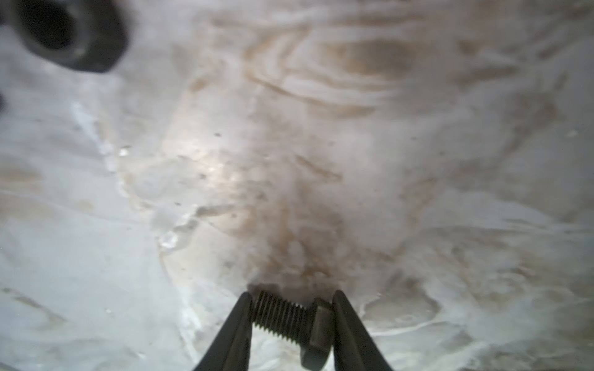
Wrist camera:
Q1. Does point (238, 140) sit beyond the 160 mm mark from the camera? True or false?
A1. False

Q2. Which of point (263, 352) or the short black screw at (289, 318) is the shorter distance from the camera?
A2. That would be the short black screw at (289, 318).

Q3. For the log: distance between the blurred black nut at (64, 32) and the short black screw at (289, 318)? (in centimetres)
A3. About 11.2 cm, straight-line.

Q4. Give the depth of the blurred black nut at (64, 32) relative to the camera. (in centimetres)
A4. Its depth is about 5.5 cm.

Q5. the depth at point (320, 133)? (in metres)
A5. It's 0.071 m away.

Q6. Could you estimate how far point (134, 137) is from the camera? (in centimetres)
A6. Roughly 7.3 cm from the viewpoint.

